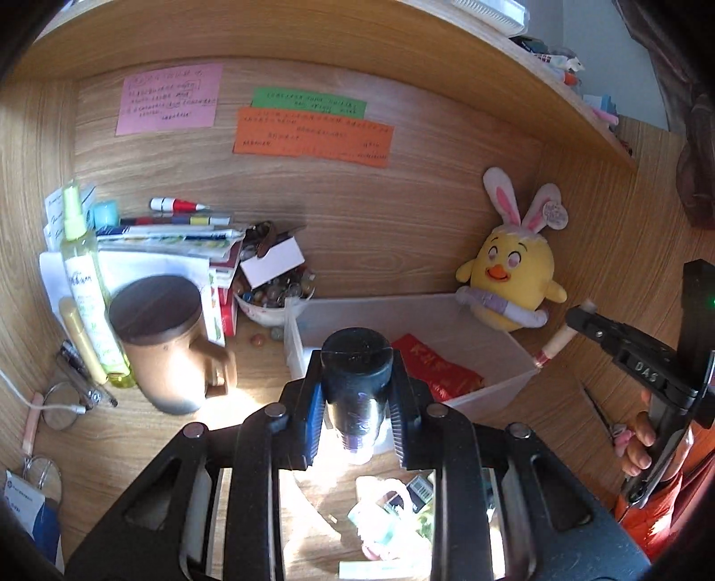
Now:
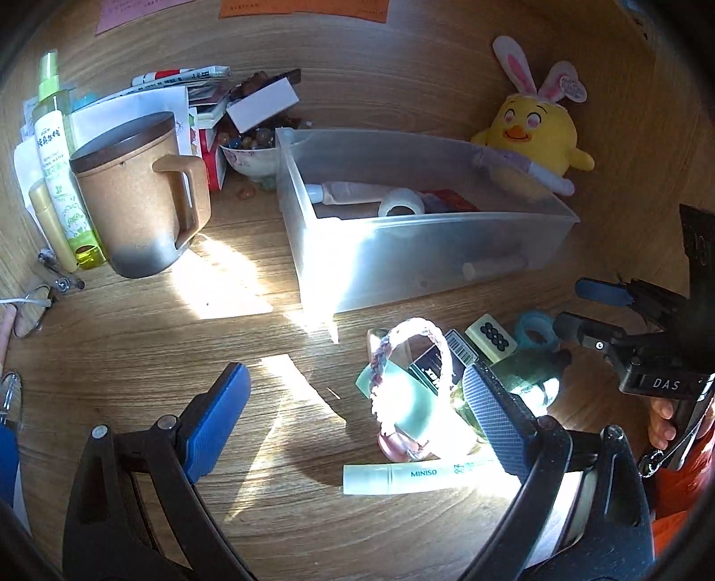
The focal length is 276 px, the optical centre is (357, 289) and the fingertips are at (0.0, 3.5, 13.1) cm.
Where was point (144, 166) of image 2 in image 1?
[182, 347]
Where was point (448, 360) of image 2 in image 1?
[409, 504]
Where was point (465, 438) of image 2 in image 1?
[420, 548]
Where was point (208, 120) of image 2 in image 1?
[225, 280]
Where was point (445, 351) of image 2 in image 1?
[406, 498]
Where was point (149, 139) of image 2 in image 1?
[186, 328]
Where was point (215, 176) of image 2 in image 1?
[231, 324]
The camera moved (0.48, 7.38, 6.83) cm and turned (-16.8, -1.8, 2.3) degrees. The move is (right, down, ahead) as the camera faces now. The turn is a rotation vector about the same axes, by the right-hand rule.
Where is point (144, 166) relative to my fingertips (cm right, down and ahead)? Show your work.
Same point in image 1: (182, 347)
Lens distortion: too large to triangulate
Depth ~ 12.1 cm
Right of the camera ~ -13.4 cm
Down from the camera ~ -7.7 cm
Offset = (right, down, depth) - fingertips = (-13.4, -7.7, 12.1) - (0.0, 3.5, 13.1) = (-13.4, -11.2, -1.0) cm
Would the fingertips close on that exact spot? no
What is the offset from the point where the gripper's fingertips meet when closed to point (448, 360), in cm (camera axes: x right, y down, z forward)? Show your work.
Same point in image 1: (409, 504)
Lens distortion: too large to triangulate
Depth ~ 13.2 cm
Right of the camera ~ 4.7 cm
Down from the camera ~ 3.7 cm
Offset = (right, down, depth) - fingertips = (4.7, 3.7, 13.2) - (0.0, 3.5, 13.1) = (4.7, 0.2, 0.1) cm
Would the fingertips close on that exact spot? maybe
